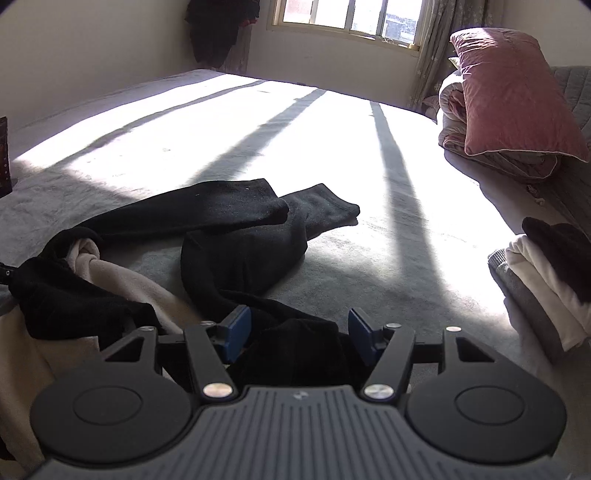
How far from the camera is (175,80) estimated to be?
47.78 inches

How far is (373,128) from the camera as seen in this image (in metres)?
0.798

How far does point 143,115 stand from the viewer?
651 mm

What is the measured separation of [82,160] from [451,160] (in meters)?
0.930

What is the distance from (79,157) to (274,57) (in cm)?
242.9

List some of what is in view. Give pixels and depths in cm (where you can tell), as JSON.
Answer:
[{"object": "black garment", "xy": [236, 236], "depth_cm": 28.5}, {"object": "pink pillow", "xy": [513, 92]}]

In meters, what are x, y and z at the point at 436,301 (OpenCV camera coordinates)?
(0.145, 0.059, 0.260)

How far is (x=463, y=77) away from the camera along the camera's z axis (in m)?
0.670

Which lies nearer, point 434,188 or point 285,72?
point 434,188

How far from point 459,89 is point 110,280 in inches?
41.04

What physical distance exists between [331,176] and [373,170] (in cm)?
11.0

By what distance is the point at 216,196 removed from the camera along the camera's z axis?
0.336 metres

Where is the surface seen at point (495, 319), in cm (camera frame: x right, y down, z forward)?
(22.6, 8.5, 24.9)

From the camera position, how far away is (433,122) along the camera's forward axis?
1.197 m

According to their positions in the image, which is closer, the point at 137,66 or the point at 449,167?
the point at 449,167

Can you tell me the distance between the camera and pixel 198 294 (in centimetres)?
20.2

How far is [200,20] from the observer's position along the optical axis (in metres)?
1.677

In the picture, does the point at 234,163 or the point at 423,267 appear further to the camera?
the point at 234,163
